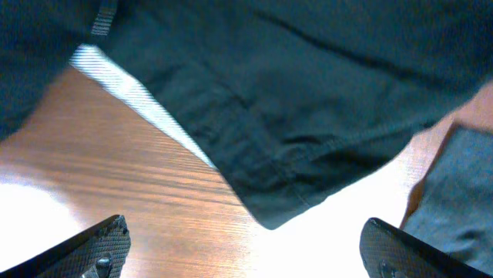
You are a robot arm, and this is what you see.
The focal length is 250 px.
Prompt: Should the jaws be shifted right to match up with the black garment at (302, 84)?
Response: Yes

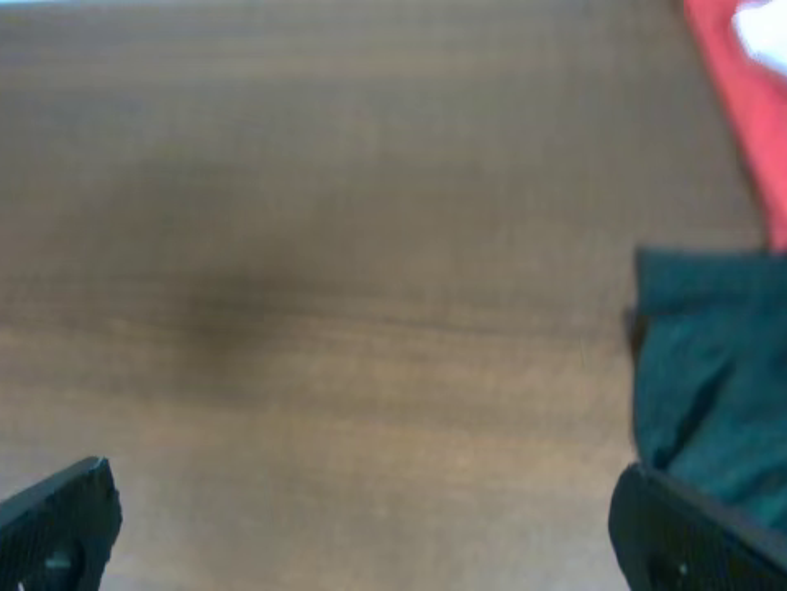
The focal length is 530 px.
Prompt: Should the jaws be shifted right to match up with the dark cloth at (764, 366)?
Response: Yes

